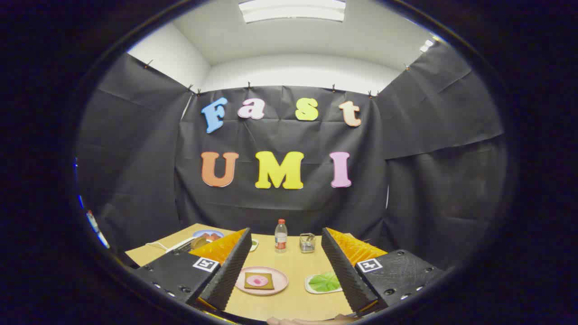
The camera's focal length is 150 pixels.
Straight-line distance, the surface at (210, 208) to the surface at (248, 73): 1565mm.
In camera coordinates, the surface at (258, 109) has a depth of 1109mm.
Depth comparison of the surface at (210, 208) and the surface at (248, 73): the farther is the surface at (248, 73).
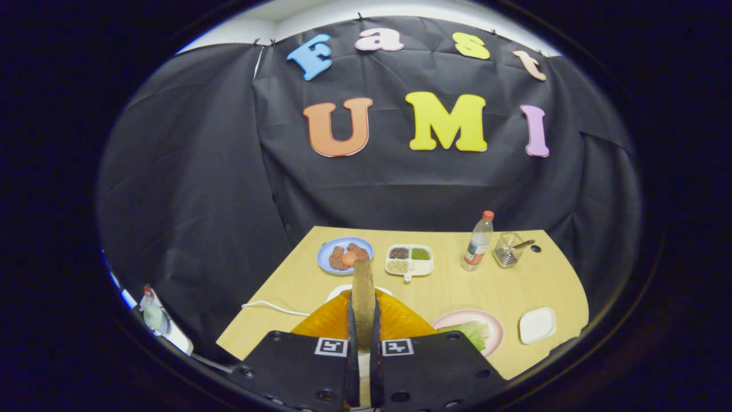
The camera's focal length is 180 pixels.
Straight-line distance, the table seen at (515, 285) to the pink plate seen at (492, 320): 206mm.
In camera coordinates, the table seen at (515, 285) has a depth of 407mm.
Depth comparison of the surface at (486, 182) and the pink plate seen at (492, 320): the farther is the surface at (486, 182).
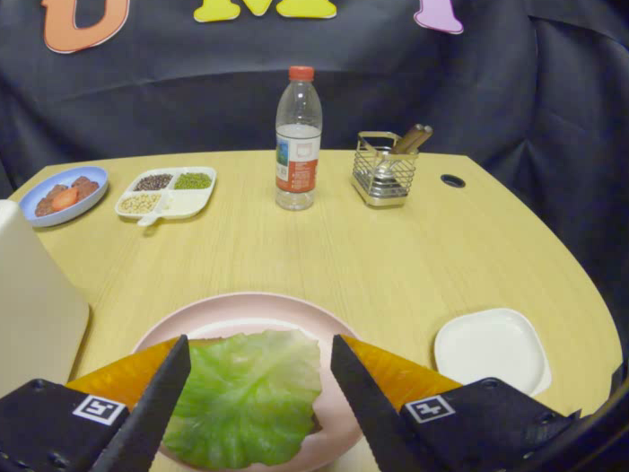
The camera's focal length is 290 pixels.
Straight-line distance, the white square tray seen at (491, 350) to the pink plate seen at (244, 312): 277mm.
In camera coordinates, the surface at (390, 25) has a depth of 553mm.
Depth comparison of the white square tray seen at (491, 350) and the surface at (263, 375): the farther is the white square tray seen at (491, 350).
